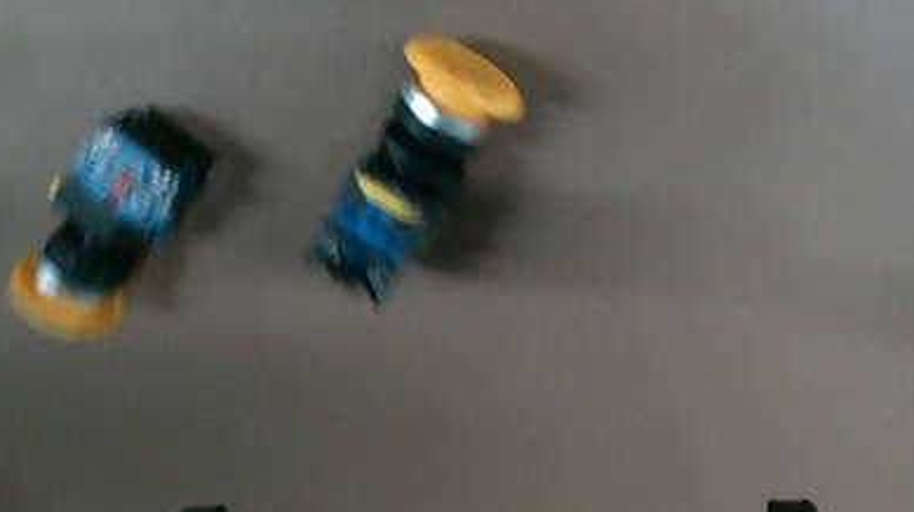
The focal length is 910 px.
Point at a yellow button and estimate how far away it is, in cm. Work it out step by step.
Pixel: (464, 83)
Edge pixels: (405, 53), (522, 112)
Apparent span = sqrt((522 - 405)^2 + (112 - 53)^2) = 131 px
Real span: about 4.0 cm
Distance from the camera = focal length * real span / apparent span = 910 * 4.0 / 131 = 27.8 cm
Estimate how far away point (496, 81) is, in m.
0.282
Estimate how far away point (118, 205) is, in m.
0.301
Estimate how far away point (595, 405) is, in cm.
32.6
